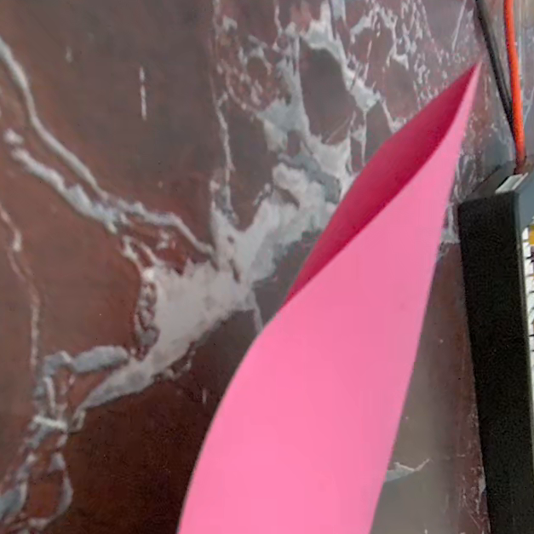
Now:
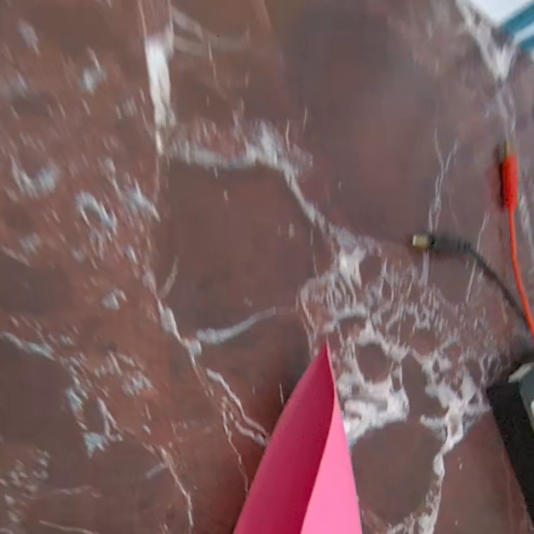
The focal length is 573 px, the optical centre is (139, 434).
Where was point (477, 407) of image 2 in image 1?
[447, 233]
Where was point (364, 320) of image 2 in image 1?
[320, 1]
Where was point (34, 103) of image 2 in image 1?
out of view
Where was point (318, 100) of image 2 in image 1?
out of view
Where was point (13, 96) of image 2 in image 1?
out of view
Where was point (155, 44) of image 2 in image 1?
out of view
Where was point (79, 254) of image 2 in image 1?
out of view
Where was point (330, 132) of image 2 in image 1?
out of view
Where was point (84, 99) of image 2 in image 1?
out of view
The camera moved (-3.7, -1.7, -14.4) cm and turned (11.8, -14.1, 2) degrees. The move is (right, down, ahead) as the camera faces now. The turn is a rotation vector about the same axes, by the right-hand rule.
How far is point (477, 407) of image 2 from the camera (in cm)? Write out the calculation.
Same point in image 1: (447, 233)
Lens distortion: small, but non-square pixels can throw off triangulation
Depth: about 32.3 cm
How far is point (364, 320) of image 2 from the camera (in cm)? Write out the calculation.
Same point in image 1: (320, 1)
Lens distortion: small, but non-square pixels can throw off triangulation
Depth: about 28.2 cm
